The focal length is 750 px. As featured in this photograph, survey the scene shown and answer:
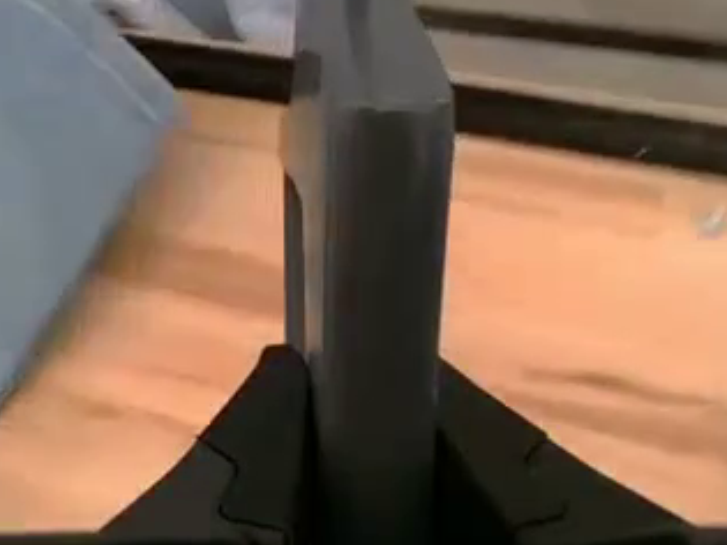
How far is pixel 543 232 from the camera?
0.37 meters

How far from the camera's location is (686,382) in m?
0.33

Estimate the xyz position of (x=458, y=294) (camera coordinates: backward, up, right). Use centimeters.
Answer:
(-35.3, -1.0, 4.2)

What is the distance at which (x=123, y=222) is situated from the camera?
373mm

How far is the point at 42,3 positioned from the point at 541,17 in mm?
1544

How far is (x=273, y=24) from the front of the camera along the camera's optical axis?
46.4cm

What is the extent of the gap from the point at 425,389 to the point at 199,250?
303 millimetres

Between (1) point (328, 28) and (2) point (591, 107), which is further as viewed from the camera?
(2) point (591, 107)

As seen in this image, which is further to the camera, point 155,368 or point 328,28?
point 155,368

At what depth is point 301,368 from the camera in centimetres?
9.3

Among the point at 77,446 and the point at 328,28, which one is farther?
the point at 77,446

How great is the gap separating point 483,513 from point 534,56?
5.514ft

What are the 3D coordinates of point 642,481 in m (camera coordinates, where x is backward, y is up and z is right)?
(-0.308, -0.081, 0.108)

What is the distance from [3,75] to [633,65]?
1514mm

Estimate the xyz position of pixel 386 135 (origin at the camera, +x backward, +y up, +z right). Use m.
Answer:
(-0.067, 0.012, 0.002)

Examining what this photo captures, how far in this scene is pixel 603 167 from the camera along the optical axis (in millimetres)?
383

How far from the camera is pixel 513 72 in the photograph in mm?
1618

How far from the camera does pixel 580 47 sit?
164.8cm

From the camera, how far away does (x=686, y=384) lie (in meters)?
0.33

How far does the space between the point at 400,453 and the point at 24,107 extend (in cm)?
30.8

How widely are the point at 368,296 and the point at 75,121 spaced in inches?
11.71
